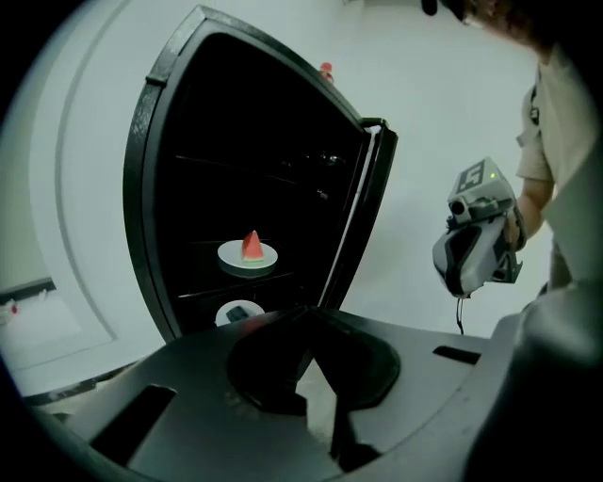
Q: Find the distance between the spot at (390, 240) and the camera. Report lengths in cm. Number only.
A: 59.2
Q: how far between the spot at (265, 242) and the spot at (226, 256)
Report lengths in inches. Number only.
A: 7.2
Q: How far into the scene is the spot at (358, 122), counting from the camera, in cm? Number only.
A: 22.3
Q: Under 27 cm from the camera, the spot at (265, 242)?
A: no
